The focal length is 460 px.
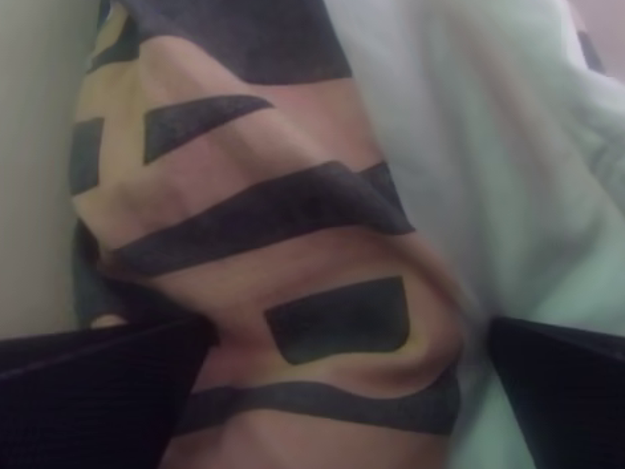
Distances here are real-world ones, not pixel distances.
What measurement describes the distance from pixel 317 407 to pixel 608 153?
87 mm

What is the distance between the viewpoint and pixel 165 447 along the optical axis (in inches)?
3.33

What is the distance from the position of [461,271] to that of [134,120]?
0.255 feet

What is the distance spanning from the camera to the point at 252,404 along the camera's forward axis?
0.298 ft

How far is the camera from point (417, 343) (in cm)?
8.9

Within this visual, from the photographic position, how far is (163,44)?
87mm

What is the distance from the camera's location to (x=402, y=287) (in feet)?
0.30

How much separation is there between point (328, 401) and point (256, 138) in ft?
0.17

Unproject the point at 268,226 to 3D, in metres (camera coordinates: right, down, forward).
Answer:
(-0.009, -0.002, 0.090)

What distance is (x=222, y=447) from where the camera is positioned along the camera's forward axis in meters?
0.09

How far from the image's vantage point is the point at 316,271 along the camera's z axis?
0.300ft

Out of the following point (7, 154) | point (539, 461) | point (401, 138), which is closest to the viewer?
point (539, 461)

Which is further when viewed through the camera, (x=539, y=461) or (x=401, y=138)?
(x=401, y=138)

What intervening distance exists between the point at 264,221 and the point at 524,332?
0.06m

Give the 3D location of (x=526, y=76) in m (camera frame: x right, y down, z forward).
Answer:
(0.050, -0.037, 0.094)

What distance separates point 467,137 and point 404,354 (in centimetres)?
5.0

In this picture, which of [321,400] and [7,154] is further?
[7,154]

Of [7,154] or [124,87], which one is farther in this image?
[7,154]

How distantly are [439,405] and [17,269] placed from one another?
0.13m

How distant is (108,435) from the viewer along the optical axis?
6.6 cm

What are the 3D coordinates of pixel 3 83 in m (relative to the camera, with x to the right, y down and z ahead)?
(-0.119, -0.055, 0.137)

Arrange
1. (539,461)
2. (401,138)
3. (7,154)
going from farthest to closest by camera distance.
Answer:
(7,154) → (401,138) → (539,461)

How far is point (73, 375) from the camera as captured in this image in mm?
58
